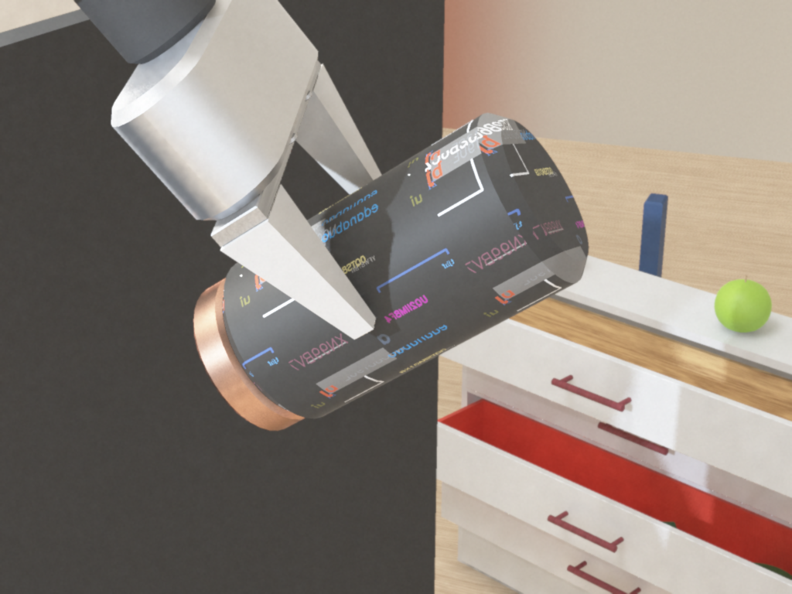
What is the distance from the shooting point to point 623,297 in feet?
6.91

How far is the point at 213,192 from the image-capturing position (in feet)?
1.42

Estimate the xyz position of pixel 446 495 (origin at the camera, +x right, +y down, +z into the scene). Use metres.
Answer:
(0.090, 0.352, 2.368)

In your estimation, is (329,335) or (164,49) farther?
(329,335)

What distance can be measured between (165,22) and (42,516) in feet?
1.07

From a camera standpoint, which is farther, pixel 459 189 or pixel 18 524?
pixel 18 524

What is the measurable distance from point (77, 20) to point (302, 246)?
0.27 m

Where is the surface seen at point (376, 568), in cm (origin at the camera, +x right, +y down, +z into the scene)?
(-1.8, 24.4, 120.0)

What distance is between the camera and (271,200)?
0.44 meters

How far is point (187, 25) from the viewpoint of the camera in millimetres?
446

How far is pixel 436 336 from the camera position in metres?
0.49

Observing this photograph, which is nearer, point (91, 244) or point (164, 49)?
point (164, 49)

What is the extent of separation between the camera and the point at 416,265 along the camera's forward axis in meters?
0.47

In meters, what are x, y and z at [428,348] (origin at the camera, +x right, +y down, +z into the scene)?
(0.012, 0.019, 0.494)

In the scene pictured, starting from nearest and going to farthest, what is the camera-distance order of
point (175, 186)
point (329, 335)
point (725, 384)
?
point (175, 186)
point (329, 335)
point (725, 384)

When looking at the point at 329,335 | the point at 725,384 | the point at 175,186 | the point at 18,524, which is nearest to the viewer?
the point at 175,186

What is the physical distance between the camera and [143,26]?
0.44m

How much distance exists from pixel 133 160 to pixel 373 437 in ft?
1.59

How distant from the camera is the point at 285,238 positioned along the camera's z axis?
44.0 centimetres

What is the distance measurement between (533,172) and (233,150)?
115 millimetres

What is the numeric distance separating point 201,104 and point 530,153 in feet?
0.43

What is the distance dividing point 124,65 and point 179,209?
0.340 feet

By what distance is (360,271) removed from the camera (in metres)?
0.48
